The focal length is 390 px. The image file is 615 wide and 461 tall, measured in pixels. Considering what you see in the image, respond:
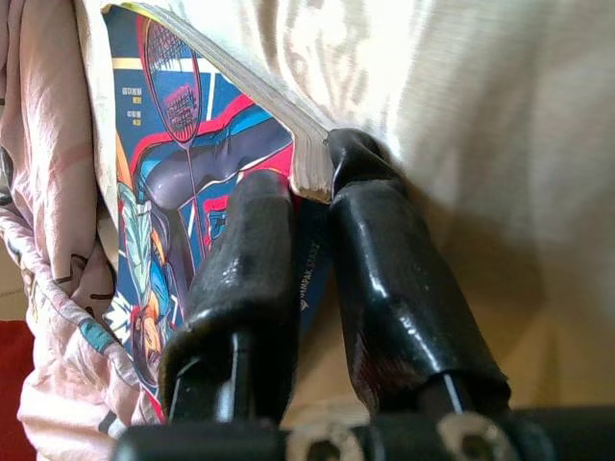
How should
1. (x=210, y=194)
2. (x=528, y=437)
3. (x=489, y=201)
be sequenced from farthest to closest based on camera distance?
(x=210, y=194)
(x=489, y=201)
(x=528, y=437)

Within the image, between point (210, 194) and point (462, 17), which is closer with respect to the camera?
point (462, 17)

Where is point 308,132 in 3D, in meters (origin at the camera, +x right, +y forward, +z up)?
(0.001, 0.106, 0.026)

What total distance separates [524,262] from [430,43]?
1.78 inches

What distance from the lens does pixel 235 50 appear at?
13.4cm

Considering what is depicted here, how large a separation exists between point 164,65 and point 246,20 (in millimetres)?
53

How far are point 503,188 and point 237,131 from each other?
0.087 meters

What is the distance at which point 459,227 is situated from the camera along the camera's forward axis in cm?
7.9

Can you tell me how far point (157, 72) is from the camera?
0.165m

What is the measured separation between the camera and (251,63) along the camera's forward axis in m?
0.130

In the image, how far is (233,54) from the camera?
136 millimetres

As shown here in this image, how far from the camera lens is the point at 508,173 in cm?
7.0

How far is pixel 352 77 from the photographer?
0.318 ft

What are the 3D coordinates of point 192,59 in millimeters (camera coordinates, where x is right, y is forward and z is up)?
(-42, 145, 64)

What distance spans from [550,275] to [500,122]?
3.0 cm

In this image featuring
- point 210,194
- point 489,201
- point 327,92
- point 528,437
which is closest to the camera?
point 528,437

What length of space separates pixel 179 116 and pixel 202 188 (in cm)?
3.3

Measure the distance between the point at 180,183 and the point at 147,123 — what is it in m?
0.041

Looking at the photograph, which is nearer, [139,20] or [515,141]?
[515,141]

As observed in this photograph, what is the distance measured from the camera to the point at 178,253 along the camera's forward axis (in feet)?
0.595

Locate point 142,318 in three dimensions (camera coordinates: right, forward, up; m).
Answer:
(-0.113, 0.269, -0.064)

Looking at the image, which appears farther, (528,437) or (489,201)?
(489,201)

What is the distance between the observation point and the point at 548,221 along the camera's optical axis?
0.221 feet
